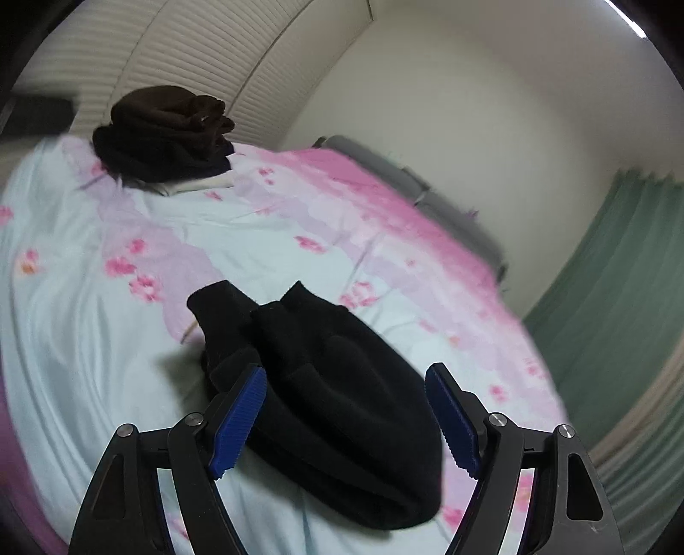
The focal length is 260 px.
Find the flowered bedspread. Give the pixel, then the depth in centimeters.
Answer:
(128, 342), 18.3 centimeters

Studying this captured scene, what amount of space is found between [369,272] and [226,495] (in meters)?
0.51

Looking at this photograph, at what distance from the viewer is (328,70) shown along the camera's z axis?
177.3 cm

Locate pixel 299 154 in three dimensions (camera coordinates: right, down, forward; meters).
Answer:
(-0.272, -0.837, 1.413)

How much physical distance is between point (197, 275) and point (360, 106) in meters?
2.32

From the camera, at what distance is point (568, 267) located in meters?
1.81

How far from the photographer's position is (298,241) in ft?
1.69

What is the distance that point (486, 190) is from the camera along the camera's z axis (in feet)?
6.43

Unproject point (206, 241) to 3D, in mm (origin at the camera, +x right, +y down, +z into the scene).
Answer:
(-222, -82, 374)

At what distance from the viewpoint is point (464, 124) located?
5.884 feet

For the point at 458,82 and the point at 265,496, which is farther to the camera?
the point at 458,82

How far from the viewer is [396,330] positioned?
0.46 meters

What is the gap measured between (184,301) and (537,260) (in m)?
2.70

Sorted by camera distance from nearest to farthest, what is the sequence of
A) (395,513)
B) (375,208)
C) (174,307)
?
(395,513) < (174,307) < (375,208)

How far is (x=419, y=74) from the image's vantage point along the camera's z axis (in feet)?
5.55

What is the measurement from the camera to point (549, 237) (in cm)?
189.9

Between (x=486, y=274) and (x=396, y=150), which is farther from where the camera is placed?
(x=396, y=150)

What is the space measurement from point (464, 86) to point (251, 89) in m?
1.82
